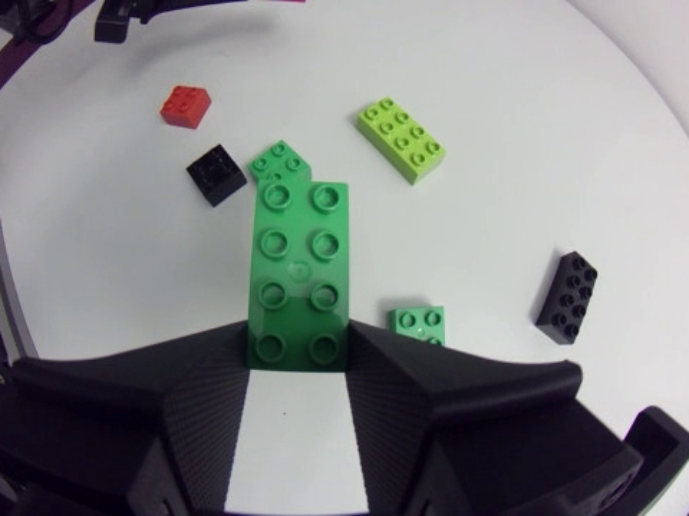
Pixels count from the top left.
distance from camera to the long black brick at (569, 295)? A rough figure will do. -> About 20 cm.
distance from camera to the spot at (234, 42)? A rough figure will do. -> About 26 cm.
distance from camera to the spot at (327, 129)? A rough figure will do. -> About 24 cm.
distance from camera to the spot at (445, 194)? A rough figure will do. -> About 23 cm.
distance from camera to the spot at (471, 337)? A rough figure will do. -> About 21 cm.
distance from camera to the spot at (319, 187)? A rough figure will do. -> About 10 cm.
